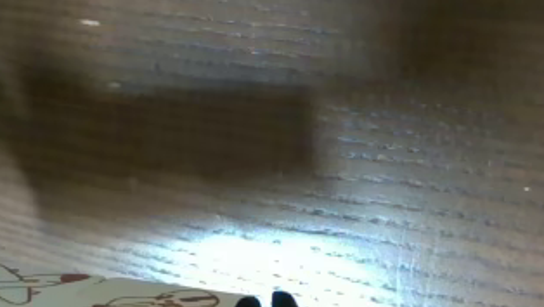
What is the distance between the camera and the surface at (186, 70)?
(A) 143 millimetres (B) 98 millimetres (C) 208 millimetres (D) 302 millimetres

(A) 143 millimetres

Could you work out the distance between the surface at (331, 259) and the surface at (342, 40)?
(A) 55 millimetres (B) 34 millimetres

(A) 55 millimetres

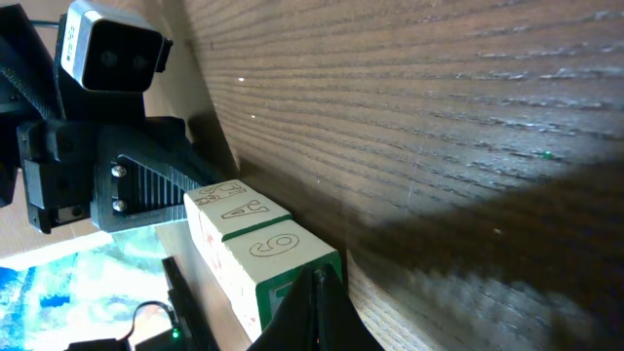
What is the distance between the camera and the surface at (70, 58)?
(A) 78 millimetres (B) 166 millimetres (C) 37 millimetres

(B) 166 millimetres

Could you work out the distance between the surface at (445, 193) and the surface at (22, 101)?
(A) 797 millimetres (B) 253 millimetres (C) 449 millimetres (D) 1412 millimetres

(B) 253 millimetres

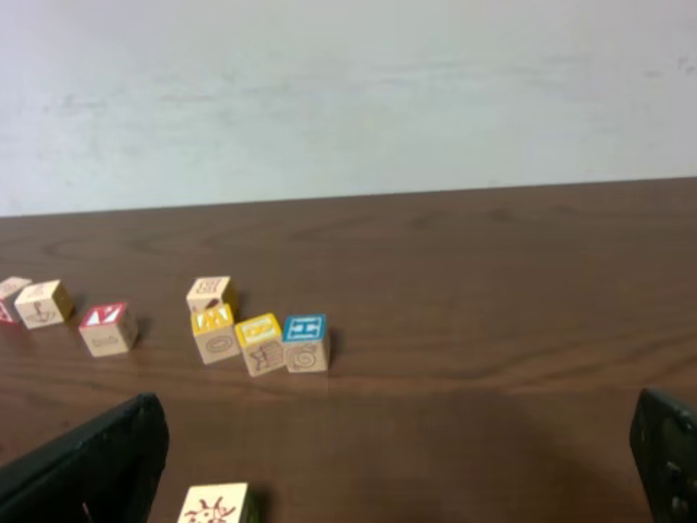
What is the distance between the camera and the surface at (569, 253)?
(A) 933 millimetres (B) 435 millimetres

(B) 435 millimetres

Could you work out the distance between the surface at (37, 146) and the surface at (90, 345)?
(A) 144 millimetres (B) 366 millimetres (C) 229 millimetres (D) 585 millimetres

(B) 366 millimetres

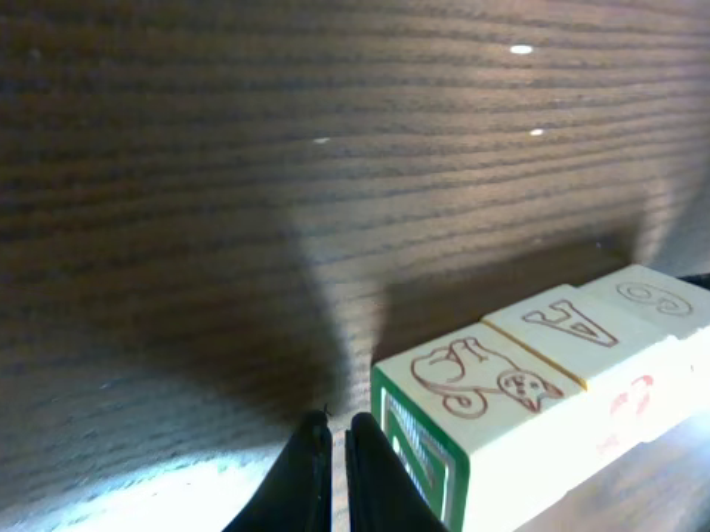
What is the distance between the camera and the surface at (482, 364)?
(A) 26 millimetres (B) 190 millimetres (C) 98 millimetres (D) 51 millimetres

(C) 98 millimetres

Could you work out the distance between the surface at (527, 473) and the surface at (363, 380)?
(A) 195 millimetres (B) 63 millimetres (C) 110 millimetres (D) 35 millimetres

(D) 35 millimetres

